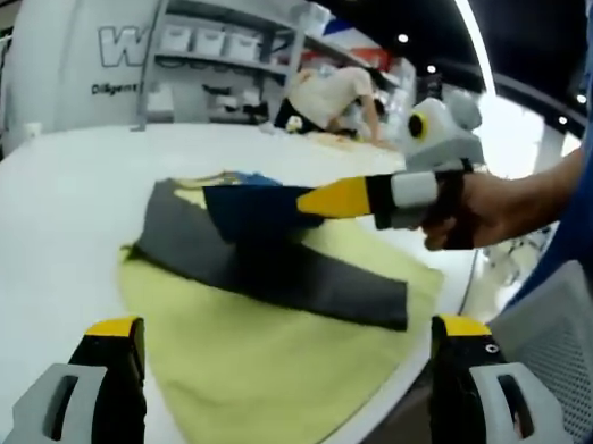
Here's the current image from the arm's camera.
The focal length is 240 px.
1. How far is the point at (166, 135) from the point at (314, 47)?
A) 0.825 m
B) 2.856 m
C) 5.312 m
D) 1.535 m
B
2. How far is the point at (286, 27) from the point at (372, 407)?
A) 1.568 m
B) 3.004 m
B
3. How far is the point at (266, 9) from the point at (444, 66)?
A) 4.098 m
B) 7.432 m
A
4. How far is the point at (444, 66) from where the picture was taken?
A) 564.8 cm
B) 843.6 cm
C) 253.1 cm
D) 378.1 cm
D
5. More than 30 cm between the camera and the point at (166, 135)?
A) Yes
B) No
A
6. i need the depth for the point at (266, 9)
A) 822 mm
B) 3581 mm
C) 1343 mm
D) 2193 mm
D
